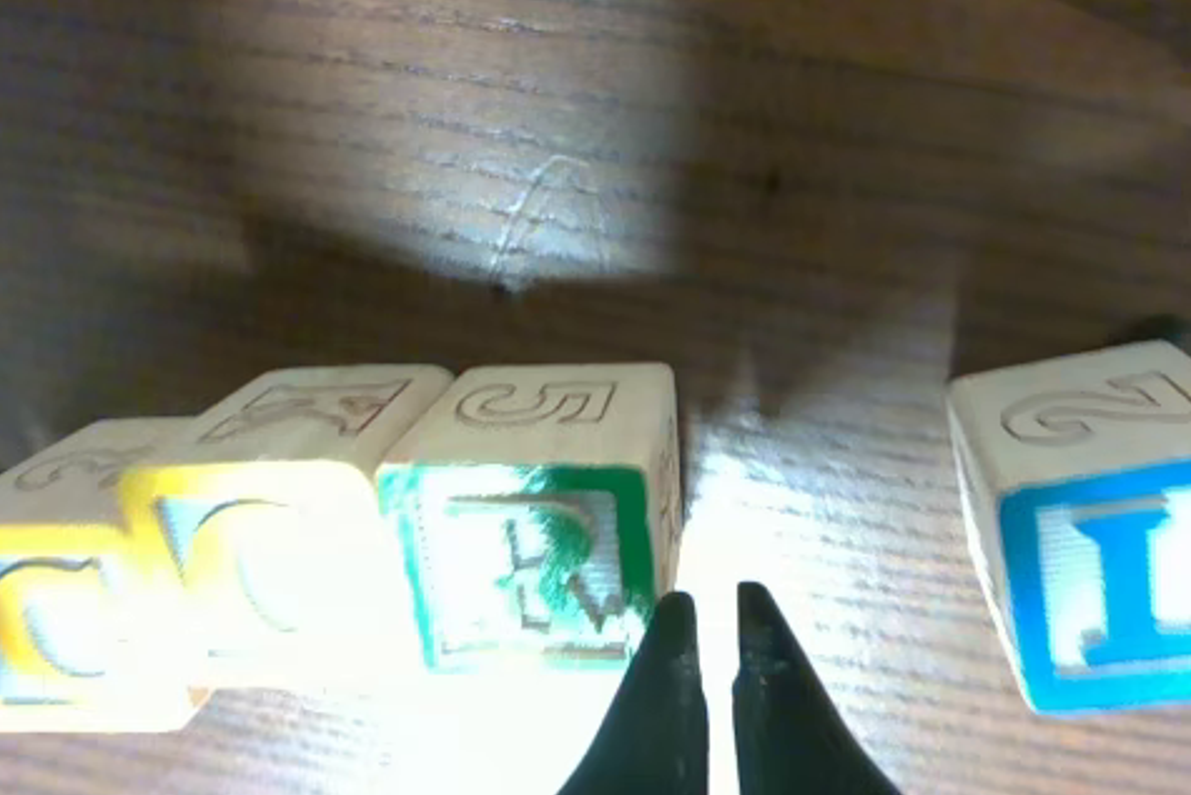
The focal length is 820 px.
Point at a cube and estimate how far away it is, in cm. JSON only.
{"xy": [1137, 485], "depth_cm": 8.1}
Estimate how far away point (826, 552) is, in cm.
12.2
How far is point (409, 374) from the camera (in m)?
0.11
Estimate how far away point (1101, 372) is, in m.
0.10
